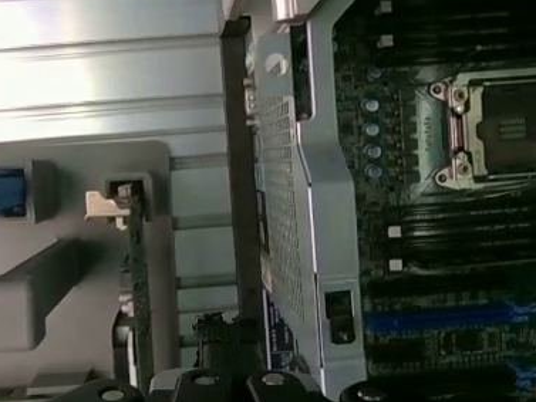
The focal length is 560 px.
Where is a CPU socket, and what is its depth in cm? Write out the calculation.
Pixel: (512, 118)
Endpoints: (508, 70), (515, 185)
Apparent size = sqrt((515 - 508)**2 + (185 - 70)**2) = 115 px
Actual size ~ 7.3 cm
Distance from the camera = focal length * actual size / apparent size = 560 * 7.3 / 115 = 35.5 cm
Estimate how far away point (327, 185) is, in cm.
20.3
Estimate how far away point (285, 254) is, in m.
0.27
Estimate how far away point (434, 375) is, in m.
0.36
